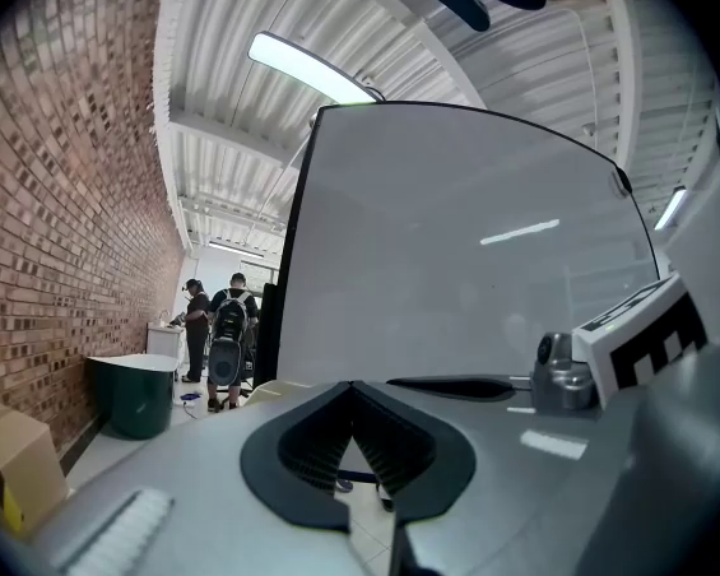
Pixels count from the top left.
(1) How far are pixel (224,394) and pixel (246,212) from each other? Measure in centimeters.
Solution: ~276.9 centimeters
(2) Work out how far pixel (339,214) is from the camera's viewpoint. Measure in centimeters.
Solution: ~35.1 centimeters
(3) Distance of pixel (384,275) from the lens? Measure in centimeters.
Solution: ~31.5 centimeters
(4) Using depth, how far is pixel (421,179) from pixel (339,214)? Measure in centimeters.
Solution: ~18.3 centimeters
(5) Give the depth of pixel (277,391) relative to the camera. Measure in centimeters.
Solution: ~25.9 centimeters
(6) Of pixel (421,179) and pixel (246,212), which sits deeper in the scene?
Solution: pixel (246,212)
